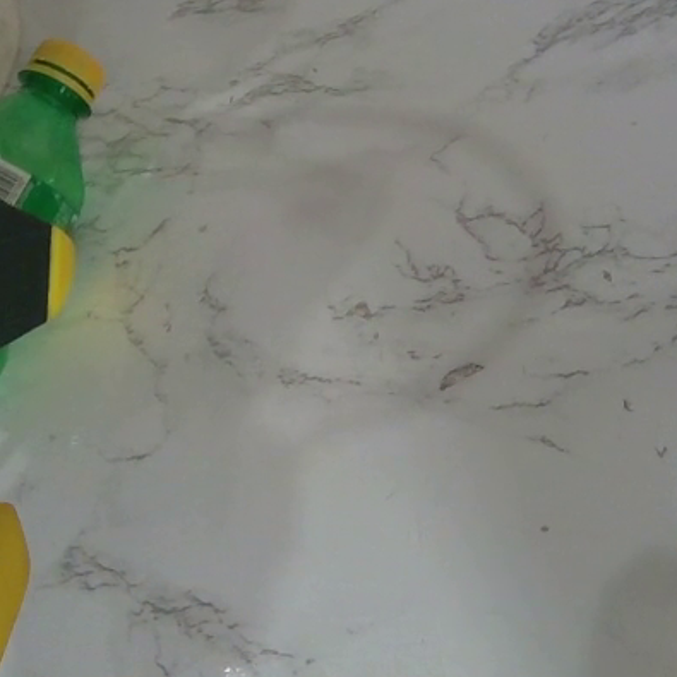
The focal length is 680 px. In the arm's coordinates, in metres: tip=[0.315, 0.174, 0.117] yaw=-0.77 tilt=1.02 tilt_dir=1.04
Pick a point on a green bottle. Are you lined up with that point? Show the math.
Green bottle: at (12, 149)
Spot straight below the gripper: (502, 612)
Error right in the picture: about -0.158 m
Error up in the picture: about 0.160 m
Picture right, in the arm's axes = (cos(yaw), sin(yaw)) = (cos(-0.77), sin(-0.77)) = (0.718, -0.696)
Picture up, in the arm's axes = (-sin(yaw), cos(yaw)) = (0.696, 0.718)
Move = error right * picture right + error up * picture up = -0.158 * (0.718, -0.696) + 0.160 * (0.696, 0.718) = (-0.002, 0.225) m
Target = tip + move = (0.315, 0.174) + (-0.002, 0.225) = (0.313, 0.399) m
Length of the move = sqrt((-0.002)^2 + 0.225^2) = 0.225 m
Lined up (within 0.02 m)? 0.225 >= 0.02, so no
